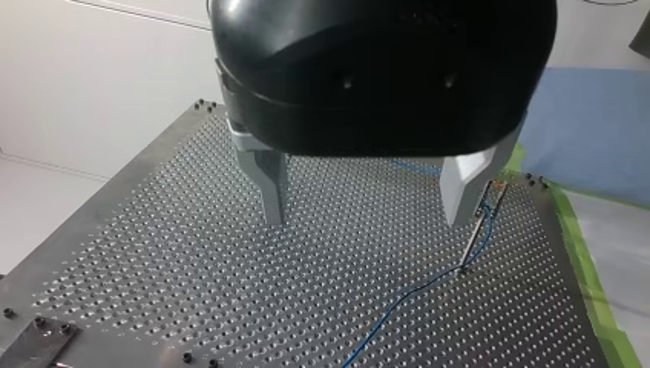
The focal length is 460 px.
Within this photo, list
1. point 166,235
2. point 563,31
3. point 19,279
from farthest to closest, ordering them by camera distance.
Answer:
point 563,31 > point 166,235 > point 19,279

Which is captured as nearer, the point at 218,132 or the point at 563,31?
the point at 218,132

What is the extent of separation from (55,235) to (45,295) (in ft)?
0.366

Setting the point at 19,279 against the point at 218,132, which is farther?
the point at 218,132

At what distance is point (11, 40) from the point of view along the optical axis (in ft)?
5.246

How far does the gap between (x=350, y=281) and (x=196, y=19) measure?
3.781 ft

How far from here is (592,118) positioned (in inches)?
50.38

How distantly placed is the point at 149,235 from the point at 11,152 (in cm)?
157.0

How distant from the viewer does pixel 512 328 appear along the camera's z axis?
0.656m

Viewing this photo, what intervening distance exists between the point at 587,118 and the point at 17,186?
6.465 ft

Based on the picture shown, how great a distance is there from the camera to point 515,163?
1.080 meters

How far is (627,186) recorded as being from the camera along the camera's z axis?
116.4cm

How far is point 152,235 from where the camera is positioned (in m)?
0.682

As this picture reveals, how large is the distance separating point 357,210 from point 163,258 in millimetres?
340

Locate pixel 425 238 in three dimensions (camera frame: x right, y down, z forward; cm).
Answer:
(16.3, 6.8, 79.8)

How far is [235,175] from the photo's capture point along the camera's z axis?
852mm

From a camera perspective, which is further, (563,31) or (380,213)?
(563,31)

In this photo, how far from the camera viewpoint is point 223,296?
61.0 centimetres

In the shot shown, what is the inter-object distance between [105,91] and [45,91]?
23.7cm

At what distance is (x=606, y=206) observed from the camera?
1.017 meters

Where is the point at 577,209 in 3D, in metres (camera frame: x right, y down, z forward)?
(0.516, 0.022, 0.979)

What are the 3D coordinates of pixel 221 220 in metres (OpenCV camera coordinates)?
(-0.173, 0.034, 0.739)

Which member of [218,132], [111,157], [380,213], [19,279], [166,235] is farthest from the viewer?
[111,157]
